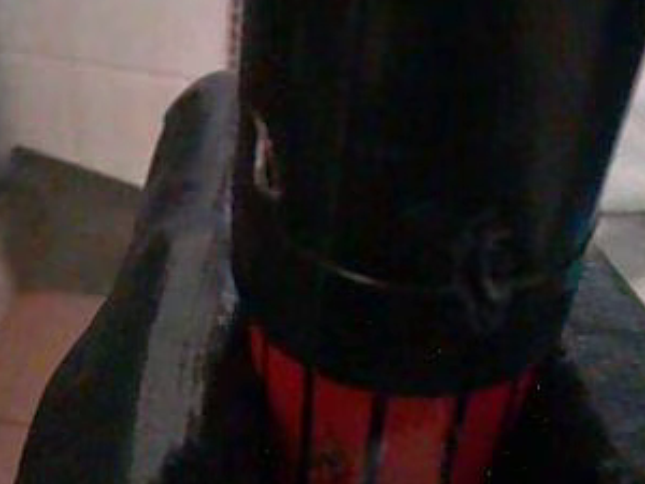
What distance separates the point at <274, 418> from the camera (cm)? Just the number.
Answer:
6.6
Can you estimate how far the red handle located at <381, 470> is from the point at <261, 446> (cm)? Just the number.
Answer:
0.9
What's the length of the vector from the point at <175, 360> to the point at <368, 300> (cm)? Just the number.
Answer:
1.5
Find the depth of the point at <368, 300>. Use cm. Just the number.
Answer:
5.7
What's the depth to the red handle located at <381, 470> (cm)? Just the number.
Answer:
6.5
